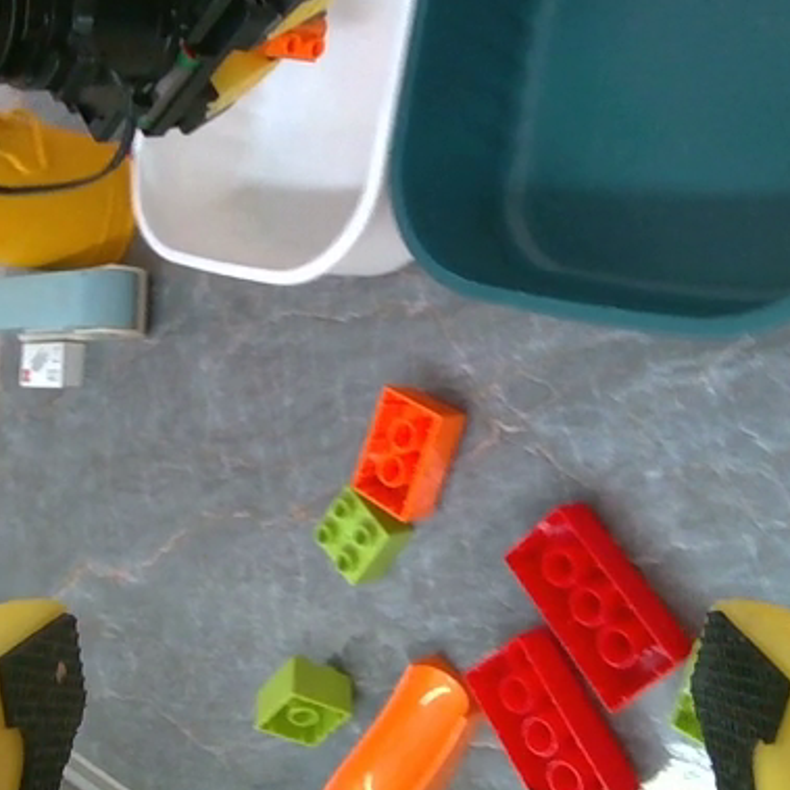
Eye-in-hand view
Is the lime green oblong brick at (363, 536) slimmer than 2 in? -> Yes.
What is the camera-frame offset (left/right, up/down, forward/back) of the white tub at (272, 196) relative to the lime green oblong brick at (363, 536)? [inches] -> Left: 1.9 in, up: 6.2 in, forward: 2.8 in.
